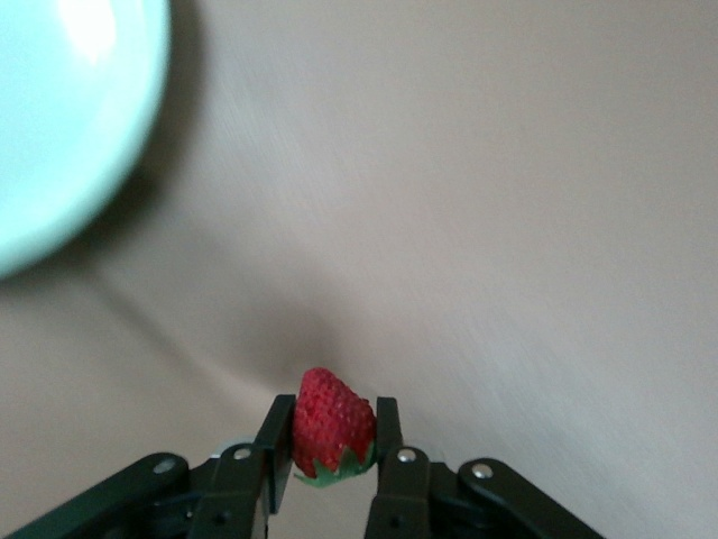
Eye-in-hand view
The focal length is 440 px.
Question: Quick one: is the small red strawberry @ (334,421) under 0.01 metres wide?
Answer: no

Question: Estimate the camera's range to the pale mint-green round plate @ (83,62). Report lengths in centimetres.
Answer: 17.0 centimetres.

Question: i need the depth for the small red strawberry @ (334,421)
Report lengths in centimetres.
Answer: It's 13.3 centimetres away.

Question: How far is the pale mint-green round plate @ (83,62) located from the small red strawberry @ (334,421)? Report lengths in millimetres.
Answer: Around 168 millimetres, point to point.

